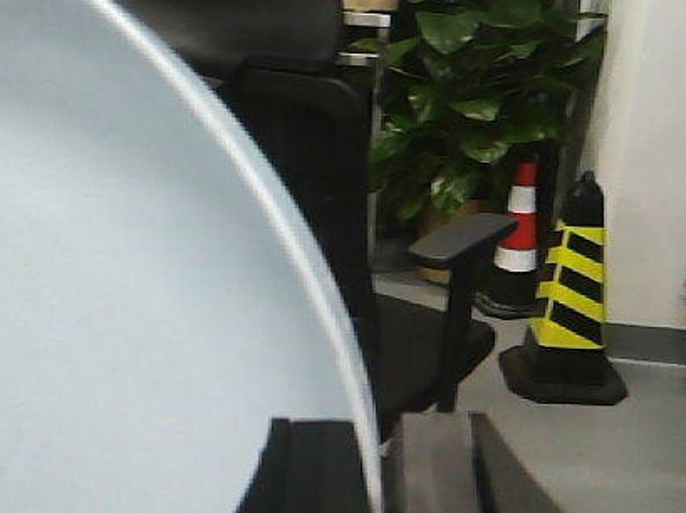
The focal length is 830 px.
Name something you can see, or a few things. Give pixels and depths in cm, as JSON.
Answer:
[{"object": "pale blue-white plate", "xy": [54, 326], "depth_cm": 14.3}, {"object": "potted plant", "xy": [482, 32], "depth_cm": 262.3}]

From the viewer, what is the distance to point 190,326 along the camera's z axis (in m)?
0.14

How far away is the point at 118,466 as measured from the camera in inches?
5.59

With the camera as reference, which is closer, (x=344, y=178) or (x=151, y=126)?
(x=151, y=126)

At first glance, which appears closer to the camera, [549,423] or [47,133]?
[47,133]

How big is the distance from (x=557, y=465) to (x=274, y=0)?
4.306ft

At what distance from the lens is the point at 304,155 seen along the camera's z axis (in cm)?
116.3

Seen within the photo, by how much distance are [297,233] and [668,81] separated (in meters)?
2.31

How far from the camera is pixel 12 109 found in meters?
0.14

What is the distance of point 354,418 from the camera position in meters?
0.11

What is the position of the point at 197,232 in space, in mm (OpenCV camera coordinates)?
(-23, -4, 133)

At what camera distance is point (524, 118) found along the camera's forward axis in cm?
267.9

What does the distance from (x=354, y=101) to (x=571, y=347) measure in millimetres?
1385

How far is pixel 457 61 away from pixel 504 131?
274 millimetres

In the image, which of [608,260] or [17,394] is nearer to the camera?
[17,394]

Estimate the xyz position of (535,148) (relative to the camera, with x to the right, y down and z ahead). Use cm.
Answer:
(65.6, -37.0, 281.4)

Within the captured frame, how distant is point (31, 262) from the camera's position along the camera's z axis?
0.14 m

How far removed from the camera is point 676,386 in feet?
7.61
